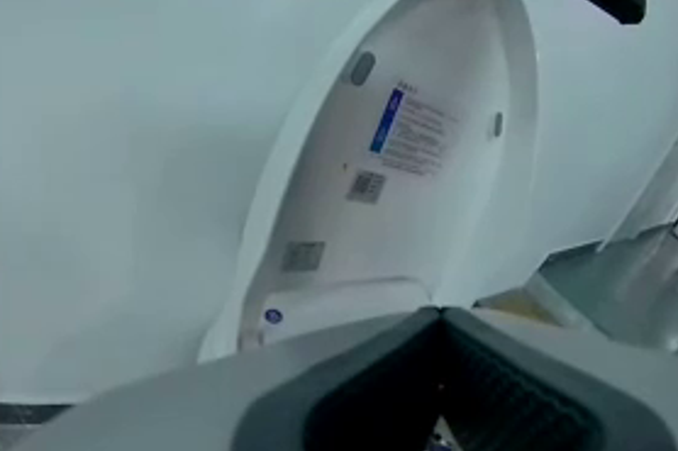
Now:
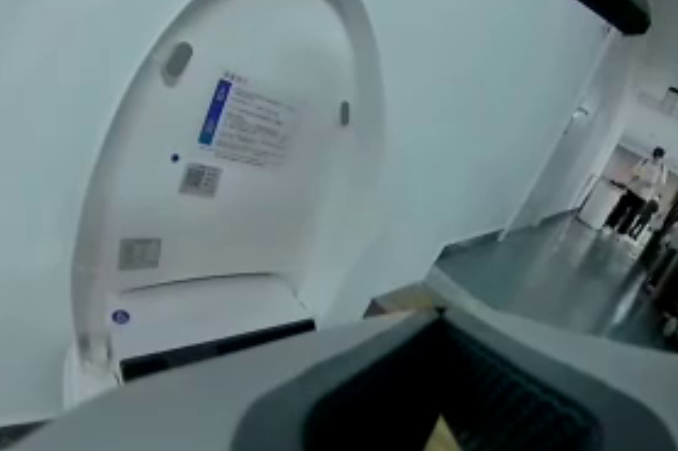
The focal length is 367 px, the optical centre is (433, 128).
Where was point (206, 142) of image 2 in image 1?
[376, 150]
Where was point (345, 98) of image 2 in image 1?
[499, 109]
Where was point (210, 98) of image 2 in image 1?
[384, 107]
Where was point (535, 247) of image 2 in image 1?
[628, 260]
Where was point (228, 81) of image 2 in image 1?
[400, 91]
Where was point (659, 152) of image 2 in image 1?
out of view
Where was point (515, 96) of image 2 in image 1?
[635, 106]
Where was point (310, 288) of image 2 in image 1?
[444, 293]
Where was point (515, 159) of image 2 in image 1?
[626, 170]
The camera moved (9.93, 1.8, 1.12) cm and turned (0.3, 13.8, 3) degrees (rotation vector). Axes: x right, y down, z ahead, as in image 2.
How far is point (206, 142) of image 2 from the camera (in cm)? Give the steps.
In image 1: (376, 150)
Lens distortion: too large to triangulate
Depth by eye: about 39.1 cm
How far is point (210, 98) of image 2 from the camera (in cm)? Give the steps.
In image 1: (384, 107)
Lens distortion: too large to triangulate
Depth by eye: about 38.2 cm
